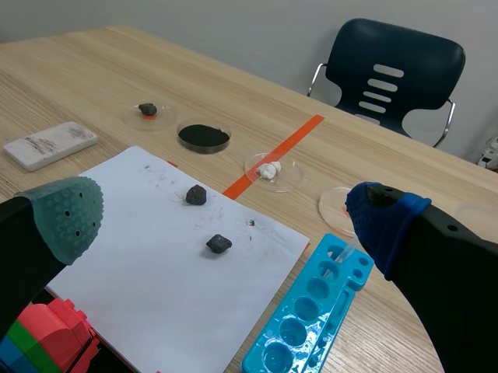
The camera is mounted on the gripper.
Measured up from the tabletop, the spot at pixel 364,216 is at 216 millimeters.
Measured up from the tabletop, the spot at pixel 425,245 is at 230 millimeters.
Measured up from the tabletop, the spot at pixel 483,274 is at 240 millimeters.
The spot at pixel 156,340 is 0 millimeters above the tabletop.
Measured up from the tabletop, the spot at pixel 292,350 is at 66 millimeters.
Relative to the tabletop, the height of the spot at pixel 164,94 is 0 millimeters.
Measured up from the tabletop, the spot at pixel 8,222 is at 224 millimeters.
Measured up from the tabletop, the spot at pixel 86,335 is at 17 millimeters.
